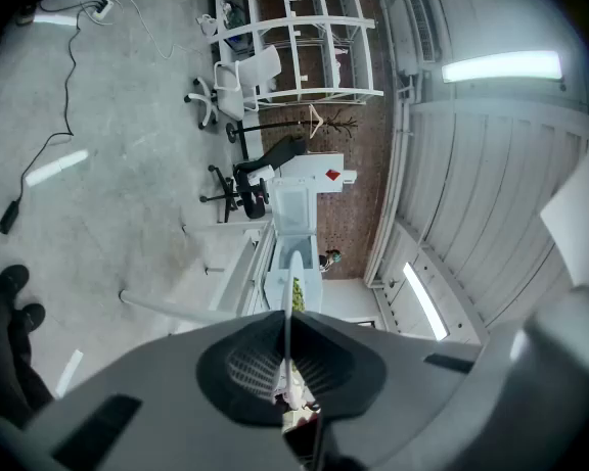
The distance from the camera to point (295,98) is 169 cm.
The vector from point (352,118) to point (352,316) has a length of 354 cm.
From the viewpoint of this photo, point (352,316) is 286 cm away.
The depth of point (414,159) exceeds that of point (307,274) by 135 cm.
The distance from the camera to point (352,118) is 187 cm.
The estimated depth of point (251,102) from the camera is 133 cm.
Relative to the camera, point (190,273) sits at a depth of 104 cm.
